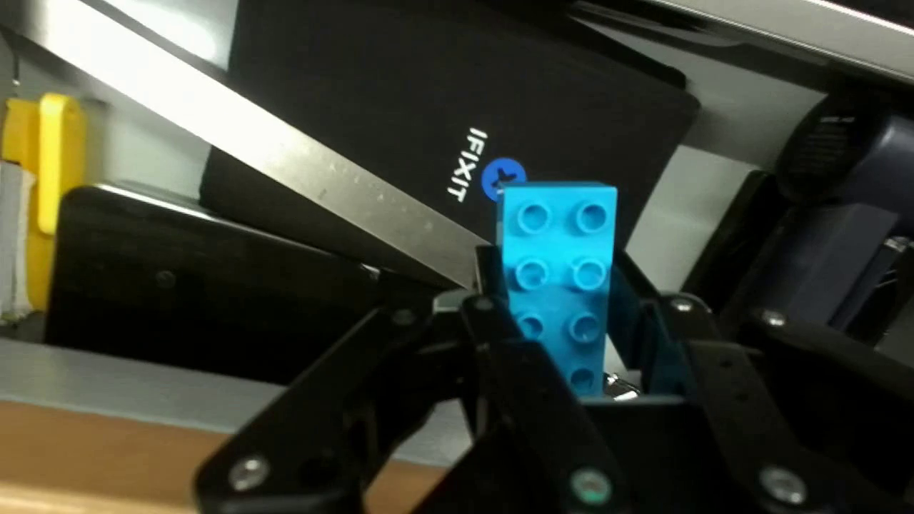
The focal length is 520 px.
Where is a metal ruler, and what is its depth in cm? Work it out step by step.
Position in the image: (321, 178)
Edges: (242, 161), (271, 113)
Size in the image = √((271 − 242)² + (161 − 113)²) = 56 px
True size ≈ 2.7 cm
Distance from the camera = focal length × true size ÷ size in the image = 520 × 2.7 ÷ 56 = 25.1 cm
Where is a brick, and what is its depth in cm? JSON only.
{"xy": [560, 235], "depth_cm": 15.3}
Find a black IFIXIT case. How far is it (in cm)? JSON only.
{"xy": [400, 93], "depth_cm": 24.3}
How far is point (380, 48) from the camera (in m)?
0.238
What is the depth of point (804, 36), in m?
0.210
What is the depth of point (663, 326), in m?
0.122
